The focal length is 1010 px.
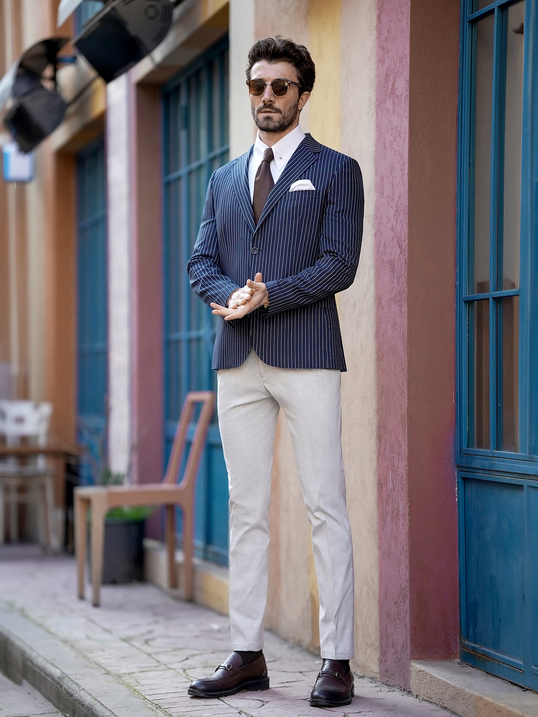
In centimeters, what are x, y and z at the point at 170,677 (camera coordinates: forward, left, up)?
(392, 38, -124)

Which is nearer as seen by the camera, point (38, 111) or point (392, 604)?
point (392, 604)

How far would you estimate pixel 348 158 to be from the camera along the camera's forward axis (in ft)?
11.2

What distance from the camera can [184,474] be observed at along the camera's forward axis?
20.9ft

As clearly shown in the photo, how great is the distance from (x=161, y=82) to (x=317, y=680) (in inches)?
182

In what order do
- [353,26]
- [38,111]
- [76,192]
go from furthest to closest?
[76,192] > [38,111] > [353,26]

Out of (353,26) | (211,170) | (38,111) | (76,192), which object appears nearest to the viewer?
(353,26)

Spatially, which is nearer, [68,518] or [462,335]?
[462,335]

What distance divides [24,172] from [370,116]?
6482 millimetres

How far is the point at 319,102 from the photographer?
174 inches

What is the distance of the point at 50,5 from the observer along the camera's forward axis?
9047 millimetres

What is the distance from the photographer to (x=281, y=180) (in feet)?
11.3

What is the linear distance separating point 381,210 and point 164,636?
2324 millimetres

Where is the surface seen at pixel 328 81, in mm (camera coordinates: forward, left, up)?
(4332, -257, 1192)

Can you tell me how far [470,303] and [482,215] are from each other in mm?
318

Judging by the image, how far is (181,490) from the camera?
19.0ft

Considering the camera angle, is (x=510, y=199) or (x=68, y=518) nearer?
(x=510, y=199)

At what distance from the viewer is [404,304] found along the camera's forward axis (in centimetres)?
368

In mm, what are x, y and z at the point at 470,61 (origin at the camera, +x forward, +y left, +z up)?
(3668, -732, 1083)

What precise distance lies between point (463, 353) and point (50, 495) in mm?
5418

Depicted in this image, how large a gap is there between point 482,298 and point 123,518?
139 inches

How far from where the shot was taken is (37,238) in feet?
31.9

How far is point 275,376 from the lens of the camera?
3.42 metres
